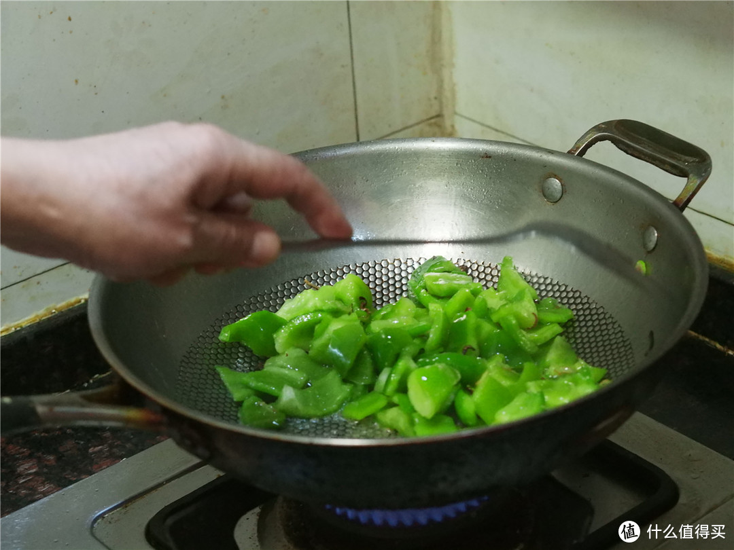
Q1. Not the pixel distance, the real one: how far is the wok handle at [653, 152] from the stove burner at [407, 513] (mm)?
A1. 246 mm

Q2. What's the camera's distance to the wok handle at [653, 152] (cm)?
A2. 71.2 cm

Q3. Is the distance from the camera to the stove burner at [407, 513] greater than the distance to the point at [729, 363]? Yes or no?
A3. no

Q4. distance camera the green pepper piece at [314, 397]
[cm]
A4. 69.9 cm

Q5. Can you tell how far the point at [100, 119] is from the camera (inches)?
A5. 33.5 in

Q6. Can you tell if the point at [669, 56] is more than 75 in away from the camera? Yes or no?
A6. no

